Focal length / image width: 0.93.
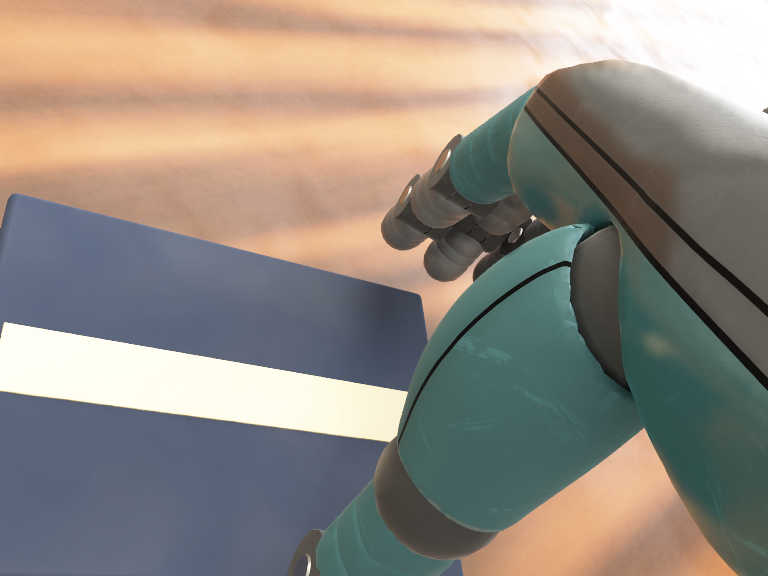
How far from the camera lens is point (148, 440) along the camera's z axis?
6.25 inches

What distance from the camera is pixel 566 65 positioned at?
0.428 m

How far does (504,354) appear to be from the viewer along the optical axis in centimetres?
9.2

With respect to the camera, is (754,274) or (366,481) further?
(366,481)

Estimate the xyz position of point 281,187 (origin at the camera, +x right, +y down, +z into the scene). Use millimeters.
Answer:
(-35, -35, 248)

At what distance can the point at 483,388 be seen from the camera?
0.094 metres

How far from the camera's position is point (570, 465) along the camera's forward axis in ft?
0.315

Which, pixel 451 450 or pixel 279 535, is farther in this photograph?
pixel 279 535

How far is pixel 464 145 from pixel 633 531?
0.158m

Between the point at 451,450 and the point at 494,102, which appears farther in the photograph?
the point at 494,102

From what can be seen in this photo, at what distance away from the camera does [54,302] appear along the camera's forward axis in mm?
164

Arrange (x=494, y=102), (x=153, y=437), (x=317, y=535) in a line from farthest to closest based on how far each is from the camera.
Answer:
(x=494, y=102) → (x=153, y=437) → (x=317, y=535)

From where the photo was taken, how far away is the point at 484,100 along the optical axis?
0.354m

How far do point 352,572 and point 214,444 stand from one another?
0.189ft

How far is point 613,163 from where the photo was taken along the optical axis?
0.094 meters

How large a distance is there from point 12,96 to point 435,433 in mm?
176

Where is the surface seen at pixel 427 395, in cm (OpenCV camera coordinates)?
(0.6, 1.5, 10.3)

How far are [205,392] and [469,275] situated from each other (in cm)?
13.2

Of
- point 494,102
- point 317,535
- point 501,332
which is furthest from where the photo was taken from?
point 494,102

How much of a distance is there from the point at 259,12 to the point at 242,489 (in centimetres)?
20.7

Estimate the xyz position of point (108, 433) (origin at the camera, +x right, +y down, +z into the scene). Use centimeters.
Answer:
(-5.9, 3.1, 15.5)

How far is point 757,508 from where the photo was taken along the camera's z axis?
0.063 m

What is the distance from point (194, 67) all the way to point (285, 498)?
16.2 cm
